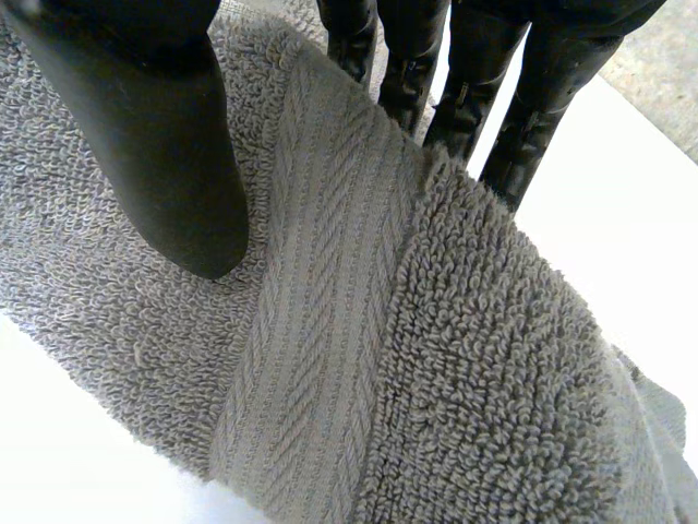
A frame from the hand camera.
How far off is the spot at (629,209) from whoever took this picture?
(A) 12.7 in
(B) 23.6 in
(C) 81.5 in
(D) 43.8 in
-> A
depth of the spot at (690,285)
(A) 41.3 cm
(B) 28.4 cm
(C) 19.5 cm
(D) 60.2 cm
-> B
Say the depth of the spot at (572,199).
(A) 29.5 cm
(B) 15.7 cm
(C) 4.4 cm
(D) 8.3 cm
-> A
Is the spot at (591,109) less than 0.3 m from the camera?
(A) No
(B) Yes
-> A
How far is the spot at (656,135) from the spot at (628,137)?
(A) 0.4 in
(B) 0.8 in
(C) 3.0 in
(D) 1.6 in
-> C
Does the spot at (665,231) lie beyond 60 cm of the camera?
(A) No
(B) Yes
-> A
